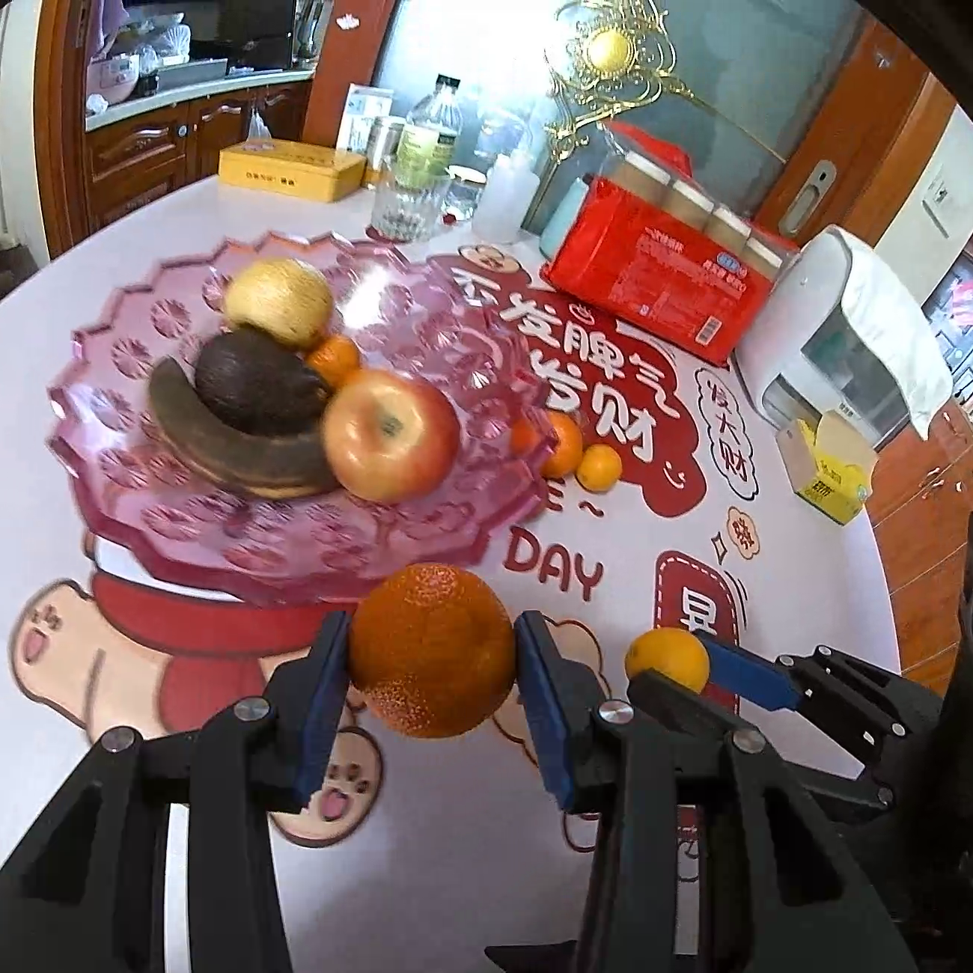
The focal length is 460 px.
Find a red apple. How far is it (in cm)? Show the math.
Pixel: (390, 430)
Edge pixels: (322, 421), (455, 457)
Size in pixels = sqrt((455 - 322)^2 + (457 - 421)^2) = 138 px
Physical size ≈ 6.6 cm
Depth = focal length * physical size / size in pixels = 460 * 6.6 / 138 = 22.0 cm
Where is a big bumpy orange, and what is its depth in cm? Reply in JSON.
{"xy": [431, 636], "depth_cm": 10.0}
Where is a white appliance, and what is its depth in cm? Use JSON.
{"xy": [797, 336], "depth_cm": 41.0}
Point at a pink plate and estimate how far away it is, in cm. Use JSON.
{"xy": [331, 545], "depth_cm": 21.4}
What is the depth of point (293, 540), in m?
0.21
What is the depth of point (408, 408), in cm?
21.3
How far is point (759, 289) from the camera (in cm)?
42.2
